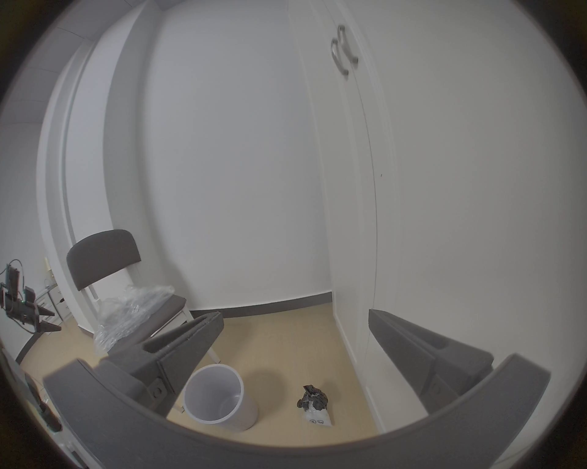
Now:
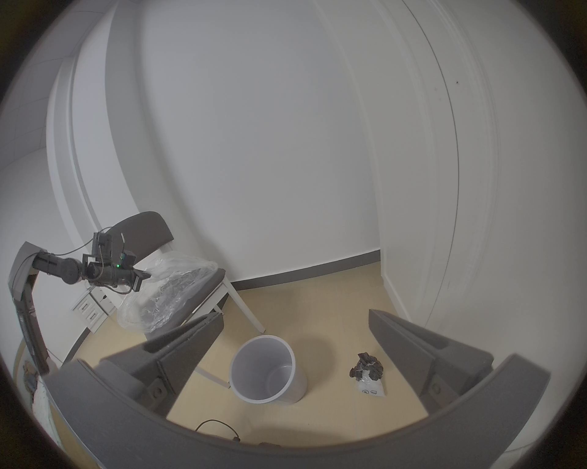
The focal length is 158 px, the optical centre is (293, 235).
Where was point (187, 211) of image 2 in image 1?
[157, 234]
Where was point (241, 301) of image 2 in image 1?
hidden
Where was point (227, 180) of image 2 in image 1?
[199, 214]
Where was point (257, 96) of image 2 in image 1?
[238, 143]
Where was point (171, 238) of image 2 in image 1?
[139, 259]
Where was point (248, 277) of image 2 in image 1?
[208, 307]
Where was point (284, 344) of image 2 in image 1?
[235, 374]
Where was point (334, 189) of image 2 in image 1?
[294, 235]
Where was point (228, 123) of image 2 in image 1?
[209, 161]
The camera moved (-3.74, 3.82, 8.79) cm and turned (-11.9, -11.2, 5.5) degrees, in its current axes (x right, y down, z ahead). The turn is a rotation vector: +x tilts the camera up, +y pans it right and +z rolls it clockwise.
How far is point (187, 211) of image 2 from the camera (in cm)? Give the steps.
Same point in image 1: (157, 234)
Lens distortion: too large to triangulate
Depth by eye ≈ 87.1 cm
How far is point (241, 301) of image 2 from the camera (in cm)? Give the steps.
Same point in image 1: hidden, so can't triangulate
Depth by eye ≈ 66.3 cm
